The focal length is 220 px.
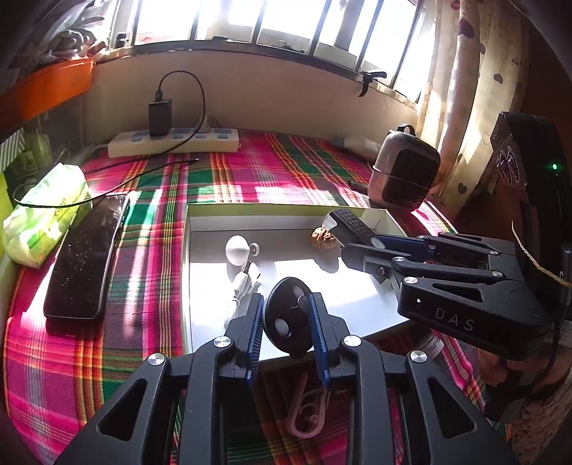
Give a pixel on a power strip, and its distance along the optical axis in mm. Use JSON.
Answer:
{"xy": [172, 141], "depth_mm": 318}

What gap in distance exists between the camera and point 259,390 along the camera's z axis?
12.8cm

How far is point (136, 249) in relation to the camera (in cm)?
18.1

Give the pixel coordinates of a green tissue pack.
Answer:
[43,210]

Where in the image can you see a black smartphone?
(87, 257)

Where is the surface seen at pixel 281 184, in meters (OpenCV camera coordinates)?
(-0.006, -0.088, 0.320)

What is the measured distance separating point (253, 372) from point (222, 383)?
1.3 cm

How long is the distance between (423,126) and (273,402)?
26.65 inches

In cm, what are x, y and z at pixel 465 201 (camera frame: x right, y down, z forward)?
(79.6, -18.2, 72.2)

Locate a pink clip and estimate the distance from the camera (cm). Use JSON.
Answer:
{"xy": [309, 411], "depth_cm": 11.9}

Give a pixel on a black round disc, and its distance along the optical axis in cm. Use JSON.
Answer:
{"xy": [286, 318], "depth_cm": 10.7}

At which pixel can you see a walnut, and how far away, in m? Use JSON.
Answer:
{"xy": [323, 239], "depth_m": 0.225}

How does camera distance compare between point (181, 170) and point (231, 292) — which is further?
point (181, 170)

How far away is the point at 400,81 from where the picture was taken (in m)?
0.475

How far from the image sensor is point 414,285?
0.288ft

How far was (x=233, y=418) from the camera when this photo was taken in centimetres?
10.9

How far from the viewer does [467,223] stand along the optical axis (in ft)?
2.574

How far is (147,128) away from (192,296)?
44.1cm

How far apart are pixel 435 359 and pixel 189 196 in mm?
341

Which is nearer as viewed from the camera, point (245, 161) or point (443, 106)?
point (245, 161)

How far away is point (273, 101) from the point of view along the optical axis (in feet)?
1.462

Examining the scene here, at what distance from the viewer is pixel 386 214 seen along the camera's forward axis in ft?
0.883

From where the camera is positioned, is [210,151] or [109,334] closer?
[109,334]
